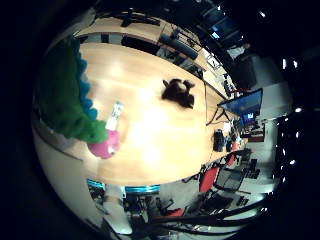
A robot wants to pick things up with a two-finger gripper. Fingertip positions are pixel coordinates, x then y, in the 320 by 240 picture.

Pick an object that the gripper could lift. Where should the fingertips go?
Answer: [[181, 80], [192, 90]]

